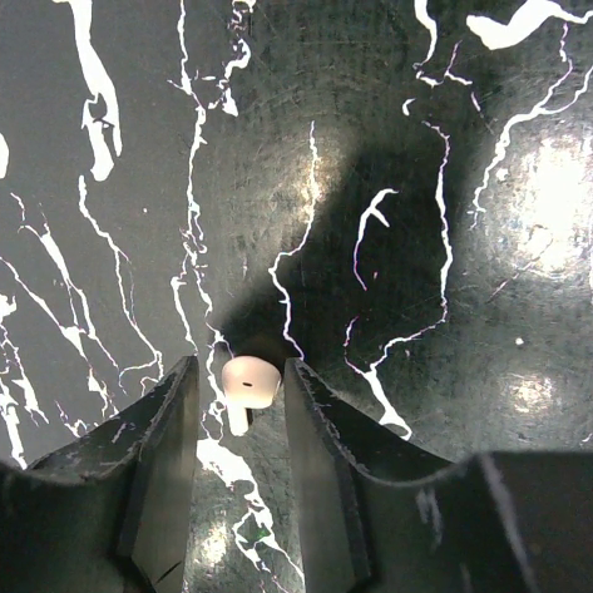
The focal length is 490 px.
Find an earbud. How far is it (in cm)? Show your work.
Pixel: (252, 379)
Edges: (226, 396), (272, 396)
Span in the image = 272 - 226 = 46 px
True span ≈ 1.4 cm
Depth = focal length · true span / span in the image = 490 · 1.4 / 46 = 14.9 cm
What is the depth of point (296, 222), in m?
0.135
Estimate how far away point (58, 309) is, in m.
0.179
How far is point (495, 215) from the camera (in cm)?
11.7
